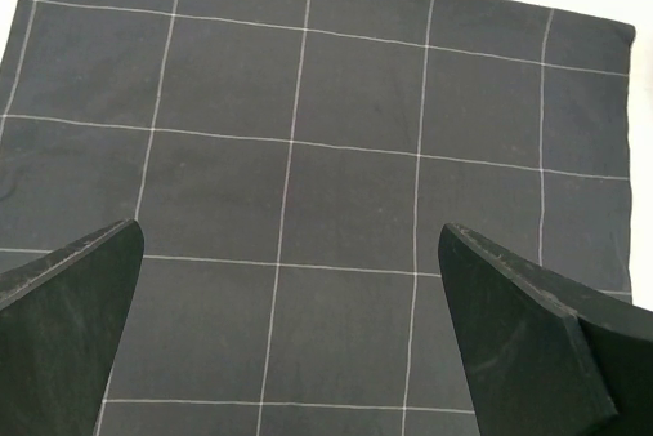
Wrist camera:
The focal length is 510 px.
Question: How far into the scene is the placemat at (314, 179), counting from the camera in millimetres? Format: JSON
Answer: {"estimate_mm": 355}

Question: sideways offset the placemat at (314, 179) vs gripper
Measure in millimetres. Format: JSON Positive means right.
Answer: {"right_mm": 9}

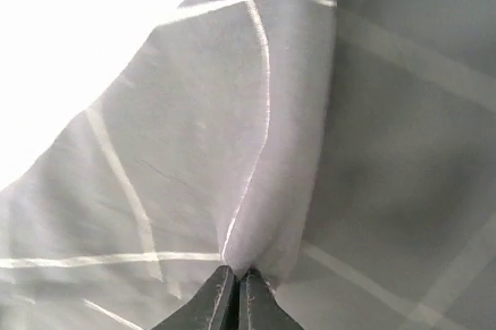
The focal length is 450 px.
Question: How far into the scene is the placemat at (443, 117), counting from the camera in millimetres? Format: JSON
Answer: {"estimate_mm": 173}

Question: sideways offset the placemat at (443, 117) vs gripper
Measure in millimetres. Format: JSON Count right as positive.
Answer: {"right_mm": 78}

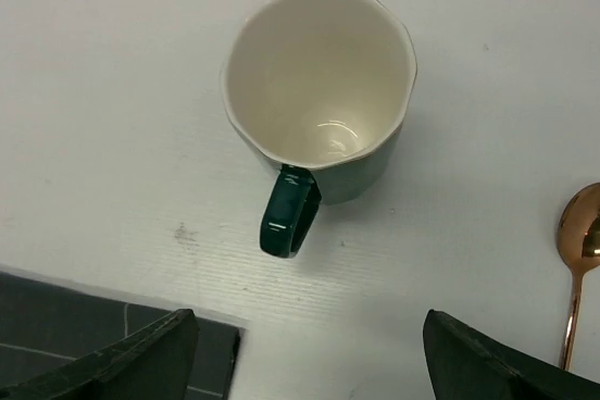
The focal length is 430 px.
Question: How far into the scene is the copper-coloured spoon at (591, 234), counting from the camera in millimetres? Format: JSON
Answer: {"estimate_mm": 250}

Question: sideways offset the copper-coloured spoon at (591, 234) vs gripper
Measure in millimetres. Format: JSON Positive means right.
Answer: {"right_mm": 167}

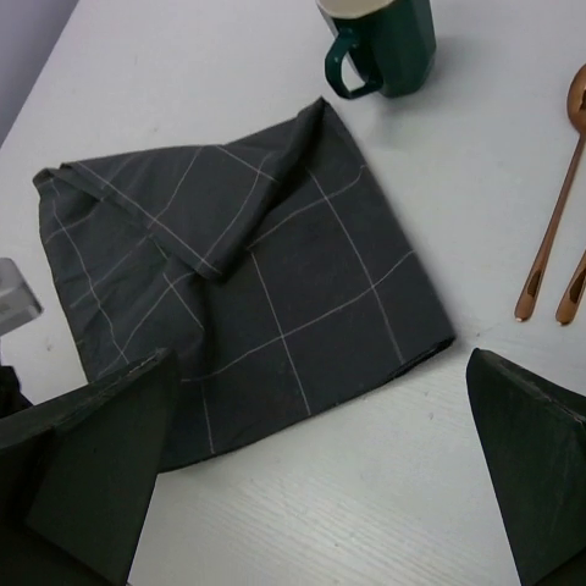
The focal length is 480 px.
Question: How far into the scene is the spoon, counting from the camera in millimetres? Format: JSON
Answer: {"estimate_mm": 355}

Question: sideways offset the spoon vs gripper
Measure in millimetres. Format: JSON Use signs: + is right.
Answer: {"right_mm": 184}

